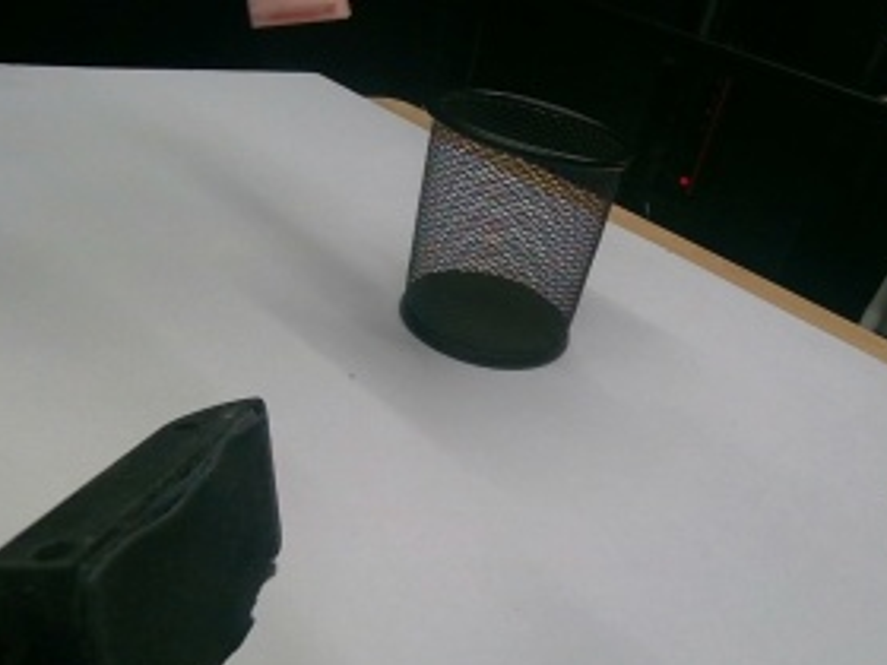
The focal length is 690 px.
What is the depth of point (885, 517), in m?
0.283
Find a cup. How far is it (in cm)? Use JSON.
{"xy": [508, 232], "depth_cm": 27.3}
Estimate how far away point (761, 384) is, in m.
0.354
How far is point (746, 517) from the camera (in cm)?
26.1
